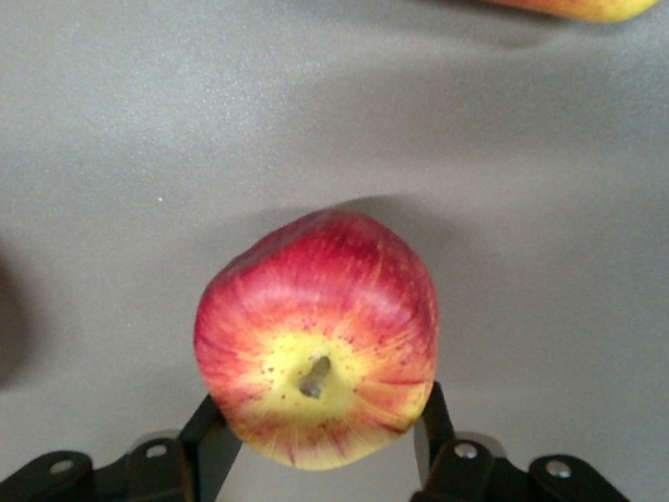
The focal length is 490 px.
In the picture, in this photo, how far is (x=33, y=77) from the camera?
17.1 centimetres

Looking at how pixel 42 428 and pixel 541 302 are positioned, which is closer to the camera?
pixel 541 302

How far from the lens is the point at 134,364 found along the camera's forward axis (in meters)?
0.202

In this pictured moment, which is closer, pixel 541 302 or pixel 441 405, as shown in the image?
pixel 441 405

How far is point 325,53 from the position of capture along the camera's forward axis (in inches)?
6.31

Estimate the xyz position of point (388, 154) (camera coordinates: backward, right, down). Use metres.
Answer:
(-0.168, 0.019, -0.033)

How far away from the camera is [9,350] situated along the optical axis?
0.675 feet

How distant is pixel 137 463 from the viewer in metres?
0.114

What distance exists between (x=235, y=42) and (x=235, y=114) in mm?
23

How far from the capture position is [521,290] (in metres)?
0.176

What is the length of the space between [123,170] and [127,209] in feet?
0.047

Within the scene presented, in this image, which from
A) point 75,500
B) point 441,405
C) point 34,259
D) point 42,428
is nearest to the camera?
point 75,500

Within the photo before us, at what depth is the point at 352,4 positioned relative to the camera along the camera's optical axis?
0.155 meters

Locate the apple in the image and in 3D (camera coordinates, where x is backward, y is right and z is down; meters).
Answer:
[316, 339], at (-0.119, -0.004, 0.021)

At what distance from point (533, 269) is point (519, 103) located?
59 mm

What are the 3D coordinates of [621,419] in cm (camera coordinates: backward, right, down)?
(-18.8, 11.3, 6.6)

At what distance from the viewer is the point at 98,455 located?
0.218 m

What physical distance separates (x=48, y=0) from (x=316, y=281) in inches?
5.35
